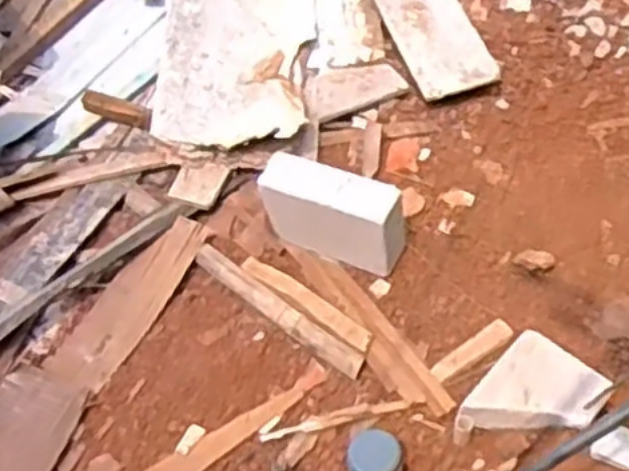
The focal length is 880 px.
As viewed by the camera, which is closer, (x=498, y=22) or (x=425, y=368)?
(x=425, y=368)

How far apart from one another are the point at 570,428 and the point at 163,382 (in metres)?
0.79

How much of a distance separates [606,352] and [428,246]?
424mm

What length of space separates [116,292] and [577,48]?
1280 mm

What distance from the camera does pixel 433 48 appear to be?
218.6 centimetres

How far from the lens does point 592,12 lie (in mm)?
2295

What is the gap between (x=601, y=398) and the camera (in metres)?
1.60

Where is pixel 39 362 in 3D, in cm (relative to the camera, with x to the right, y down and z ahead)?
(-55.5, 25.6, 175.6)

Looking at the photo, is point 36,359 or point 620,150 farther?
point 620,150

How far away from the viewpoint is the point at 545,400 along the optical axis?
1.62 m

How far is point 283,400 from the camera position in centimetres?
169.2

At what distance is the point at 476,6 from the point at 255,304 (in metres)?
1.05

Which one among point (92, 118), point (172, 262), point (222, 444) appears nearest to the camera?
point (222, 444)

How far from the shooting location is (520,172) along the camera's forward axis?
6.608 feet

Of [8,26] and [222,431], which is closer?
[222,431]

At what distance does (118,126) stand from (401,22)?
0.75 metres

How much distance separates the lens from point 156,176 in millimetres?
1994

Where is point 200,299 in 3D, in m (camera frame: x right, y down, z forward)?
(-0.240, 0.136, 1.851)

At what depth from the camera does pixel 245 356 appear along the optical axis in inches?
69.47

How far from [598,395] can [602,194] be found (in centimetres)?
54.2

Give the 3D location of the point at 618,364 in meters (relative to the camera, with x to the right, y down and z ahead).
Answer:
(0.587, 0.250, 1.698)

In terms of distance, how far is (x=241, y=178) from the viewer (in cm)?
196.4

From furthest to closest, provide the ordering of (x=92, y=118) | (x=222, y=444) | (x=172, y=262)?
1. (x=92, y=118)
2. (x=172, y=262)
3. (x=222, y=444)
